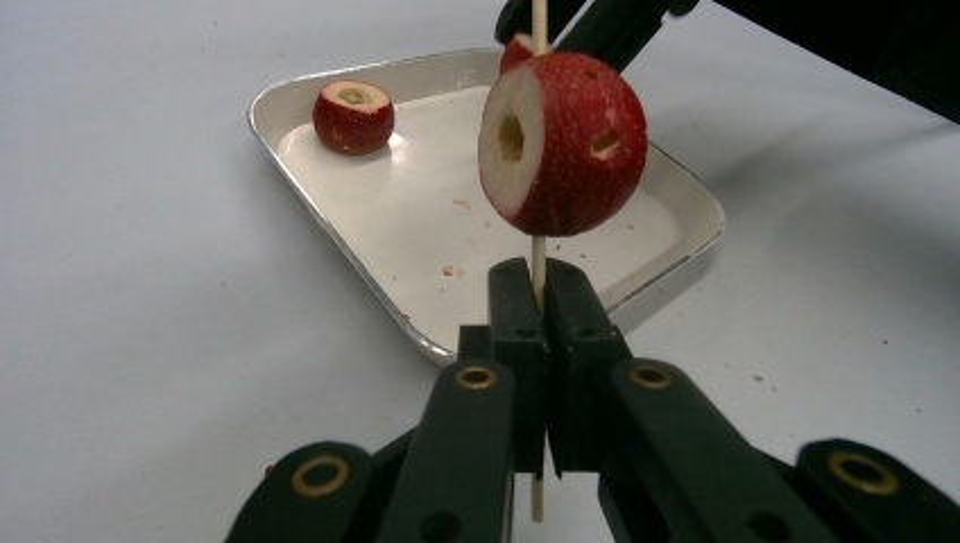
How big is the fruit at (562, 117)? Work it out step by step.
Actual size ≈ 2.9 cm
Edge pixels: (562, 53), (562, 236)
Size in pixels = 236 - 53 = 183 px
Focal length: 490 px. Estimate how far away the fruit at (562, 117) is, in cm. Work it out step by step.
Depth = focal length * actual size / size in pixels = 490 * 2.9 / 183 = 7.8 cm
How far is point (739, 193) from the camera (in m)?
0.246
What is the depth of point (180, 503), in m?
0.108
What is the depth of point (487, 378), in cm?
6.9
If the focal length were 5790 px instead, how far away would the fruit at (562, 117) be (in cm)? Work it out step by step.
Depth = focal length * actual size / size in pixels = 5790 * 2.9 / 183 = 91.8 cm
